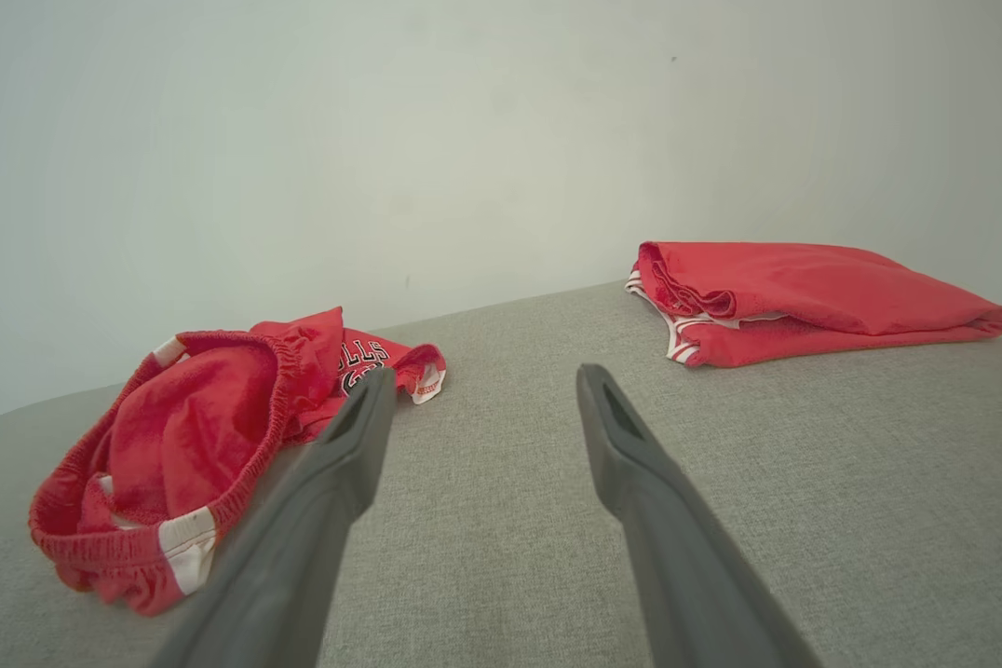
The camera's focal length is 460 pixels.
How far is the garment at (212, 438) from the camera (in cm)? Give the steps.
Physical size ≈ 22.3 cm
Edges: (56, 566), (347, 329)
Size in the image = √((347 − 56)² + (566 − 329)²) = 375 px
Depth = focal length × physical size ÷ size in the image = 460 × 22.3 ÷ 375 = 27.4 cm
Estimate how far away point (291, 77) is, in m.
0.53
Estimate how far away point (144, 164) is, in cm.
57.3
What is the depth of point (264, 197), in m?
0.59
